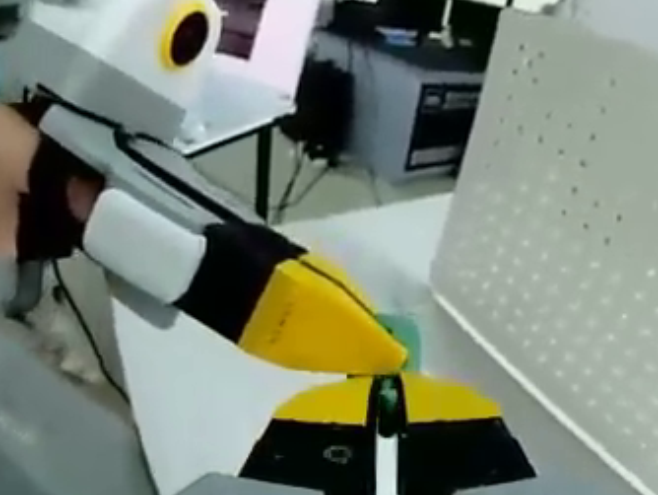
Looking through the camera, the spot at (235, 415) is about 0.4 m away.
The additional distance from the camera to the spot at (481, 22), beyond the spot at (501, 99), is 2.7 m.
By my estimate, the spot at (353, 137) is 2.7 m from the camera.
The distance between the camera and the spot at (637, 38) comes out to 1.7 m.
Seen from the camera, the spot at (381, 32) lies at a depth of 2.6 m.
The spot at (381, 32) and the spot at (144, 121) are 2.9 m apart.
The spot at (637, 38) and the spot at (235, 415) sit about 2.7 m from each other.
